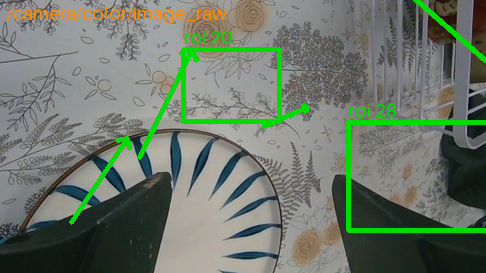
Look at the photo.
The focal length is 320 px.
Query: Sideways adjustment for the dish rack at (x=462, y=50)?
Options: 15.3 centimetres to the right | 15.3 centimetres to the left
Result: 15.3 centimetres to the right
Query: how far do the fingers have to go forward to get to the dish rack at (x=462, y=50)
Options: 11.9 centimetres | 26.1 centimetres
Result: 11.9 centimetres
